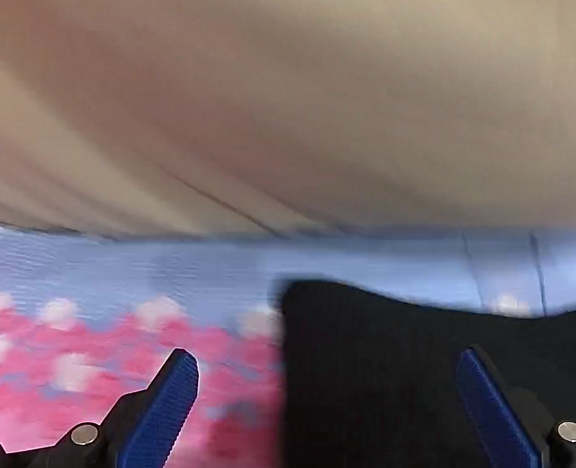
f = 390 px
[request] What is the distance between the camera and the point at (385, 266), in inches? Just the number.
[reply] 12.4
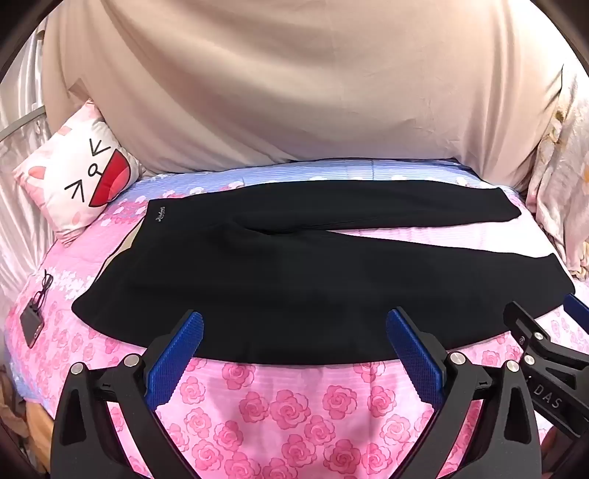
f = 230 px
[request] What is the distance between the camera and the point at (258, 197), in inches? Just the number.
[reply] 16.2
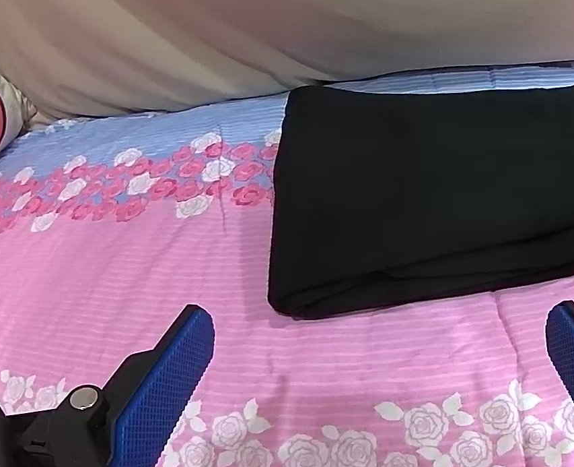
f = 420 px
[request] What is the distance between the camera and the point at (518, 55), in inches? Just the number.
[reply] 14.8
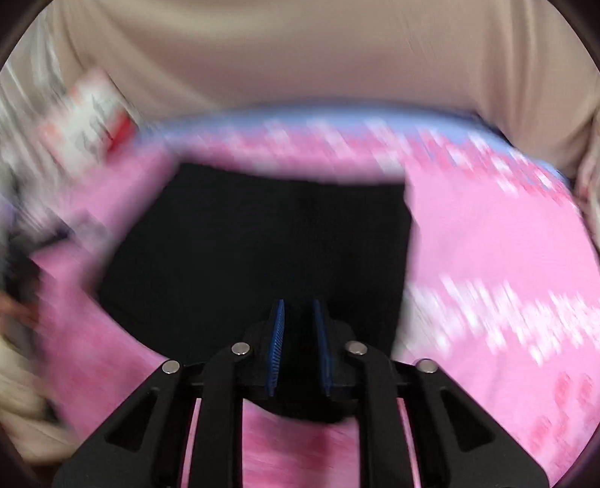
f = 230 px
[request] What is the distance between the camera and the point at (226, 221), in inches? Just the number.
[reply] 8.6
